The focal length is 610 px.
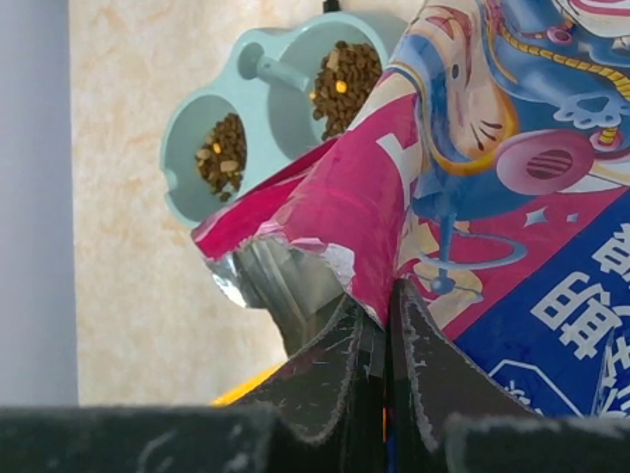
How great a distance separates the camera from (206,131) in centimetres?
63.6

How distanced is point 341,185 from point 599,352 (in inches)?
3.24

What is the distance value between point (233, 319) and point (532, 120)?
0.492 meters

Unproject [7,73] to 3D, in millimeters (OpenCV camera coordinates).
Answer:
(-402, -217, 855)

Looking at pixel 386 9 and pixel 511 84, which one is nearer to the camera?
pixel 511 84

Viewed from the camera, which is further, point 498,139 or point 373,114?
point 498,139

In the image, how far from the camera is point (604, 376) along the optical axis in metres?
0.149

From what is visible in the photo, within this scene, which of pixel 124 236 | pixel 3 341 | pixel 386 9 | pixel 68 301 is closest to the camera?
pixel 386 9

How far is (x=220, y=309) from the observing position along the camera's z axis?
2.125ft

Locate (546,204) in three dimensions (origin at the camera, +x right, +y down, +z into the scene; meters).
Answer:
(0.067, -0.009, 0.169)

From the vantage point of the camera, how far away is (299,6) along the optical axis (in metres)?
0.583

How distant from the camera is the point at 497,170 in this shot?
17.2cm

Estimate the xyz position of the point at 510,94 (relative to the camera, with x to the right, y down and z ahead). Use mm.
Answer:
(62, -45, 185)

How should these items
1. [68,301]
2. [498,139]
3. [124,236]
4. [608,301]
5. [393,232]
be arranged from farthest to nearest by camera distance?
[68,301]
[124,236]
[498,139]
[608,301]
[393,232]

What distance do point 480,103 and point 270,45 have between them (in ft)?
1.270

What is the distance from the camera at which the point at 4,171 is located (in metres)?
0.840

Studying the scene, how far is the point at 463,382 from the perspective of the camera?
0.083 m

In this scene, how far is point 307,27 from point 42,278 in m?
0.549

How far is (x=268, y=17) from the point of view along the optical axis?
0.610 m

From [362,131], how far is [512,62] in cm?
8.0

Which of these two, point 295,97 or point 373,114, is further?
point 295,97

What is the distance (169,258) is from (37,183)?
0.283 meters

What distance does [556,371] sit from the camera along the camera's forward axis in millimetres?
148
